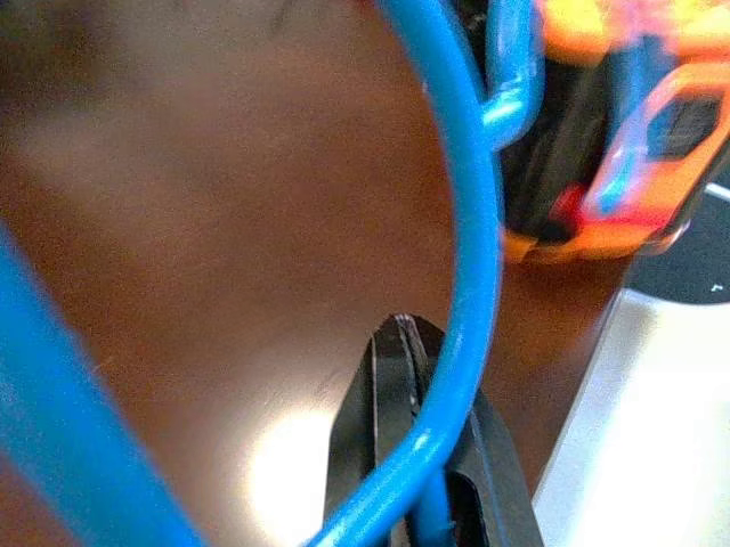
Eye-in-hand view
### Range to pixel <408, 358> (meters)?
Approx. 0.08 meters.

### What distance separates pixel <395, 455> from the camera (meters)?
Approx. 0.06 meters.

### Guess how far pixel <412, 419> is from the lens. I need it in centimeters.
Approx. 7 centimeters.

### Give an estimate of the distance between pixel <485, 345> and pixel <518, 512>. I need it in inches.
Approx. 1 inch.

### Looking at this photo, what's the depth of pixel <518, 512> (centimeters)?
Approx. 6 centimeters.

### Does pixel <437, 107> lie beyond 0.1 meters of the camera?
No.

